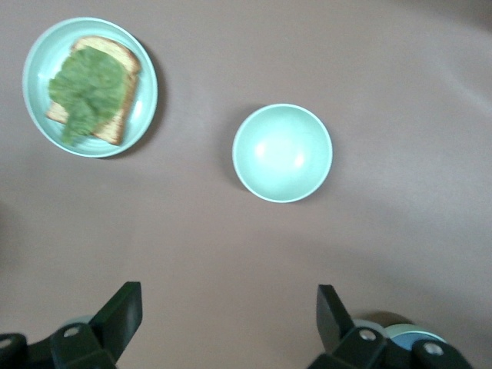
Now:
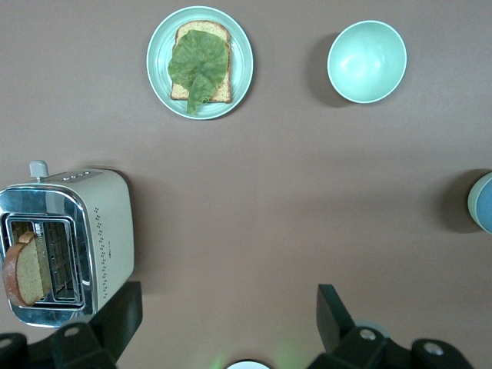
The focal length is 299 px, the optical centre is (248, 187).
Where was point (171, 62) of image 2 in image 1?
[58, 75]
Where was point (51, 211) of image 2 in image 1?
out of view
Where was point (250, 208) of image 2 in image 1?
[111, 275]
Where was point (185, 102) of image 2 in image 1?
[64, 126]
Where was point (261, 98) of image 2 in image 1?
[158, 151]
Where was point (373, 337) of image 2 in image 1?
on the gripper
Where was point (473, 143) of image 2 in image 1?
[389, 280]
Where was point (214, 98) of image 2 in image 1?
[98, 134]
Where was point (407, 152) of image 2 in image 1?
[312, 268]
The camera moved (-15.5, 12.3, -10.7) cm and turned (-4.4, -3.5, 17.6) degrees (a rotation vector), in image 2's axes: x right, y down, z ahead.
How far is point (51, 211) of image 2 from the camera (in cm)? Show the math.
Match in image 1: out of view, so can't triangulate
Estimated depth ≈ 45.5 cm
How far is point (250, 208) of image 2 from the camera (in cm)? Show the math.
Match in image 1: (111, 275)
Lens distortion: small
Without the rotation = (111, 275) rotated by (4.4, 3.5, -17.6) degrees = (163, 282)
Parallax in x = 163 - 250 = -87 px
Pixels from centre = 163 - 248 = -85 px
Depth = (focal length * move right - pixels from centre * move ahead) / parallax = (299 * (-15.5) - (-85) * (-10.7)) / (-87) = (-4634.5 - 909.5) / (-87) = -5544 / (-87) = 63.7 cm
